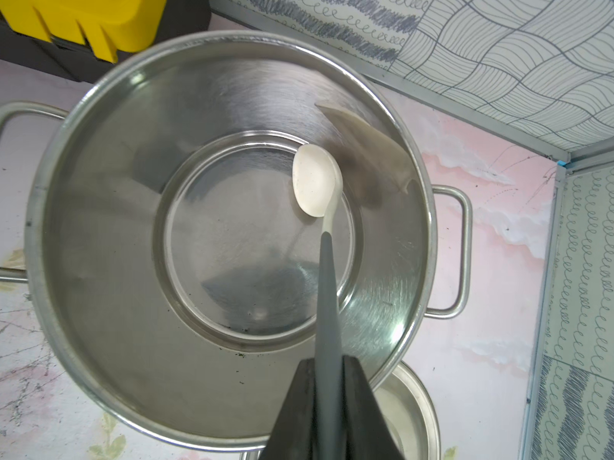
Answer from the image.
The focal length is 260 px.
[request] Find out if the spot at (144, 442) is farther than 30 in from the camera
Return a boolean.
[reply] false
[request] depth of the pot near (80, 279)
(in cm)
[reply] 18.4 cm
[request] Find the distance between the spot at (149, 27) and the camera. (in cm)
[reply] 20.5 cm
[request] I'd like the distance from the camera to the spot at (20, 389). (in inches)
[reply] 11.9 in
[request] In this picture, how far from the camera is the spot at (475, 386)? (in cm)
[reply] 36.9 cm
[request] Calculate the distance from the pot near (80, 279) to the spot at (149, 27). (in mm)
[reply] 180 mm
